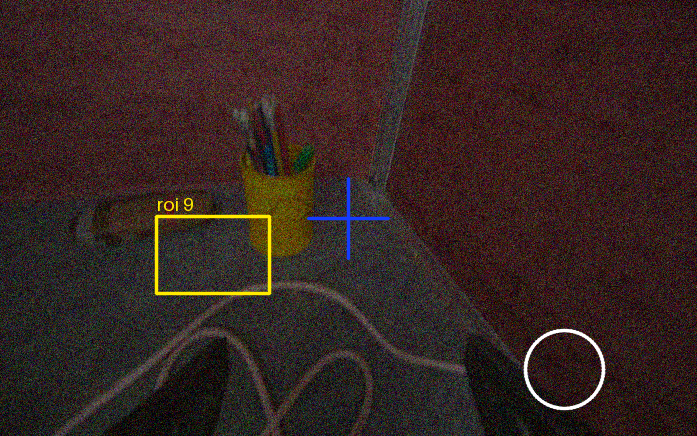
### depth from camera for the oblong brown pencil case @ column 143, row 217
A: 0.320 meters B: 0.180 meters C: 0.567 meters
A

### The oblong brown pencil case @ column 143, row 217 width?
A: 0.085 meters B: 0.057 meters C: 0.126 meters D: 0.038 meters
B

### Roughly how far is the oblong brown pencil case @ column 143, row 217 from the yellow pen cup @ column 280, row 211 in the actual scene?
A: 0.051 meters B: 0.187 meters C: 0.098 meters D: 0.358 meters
B

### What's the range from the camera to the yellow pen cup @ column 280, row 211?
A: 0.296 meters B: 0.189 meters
A

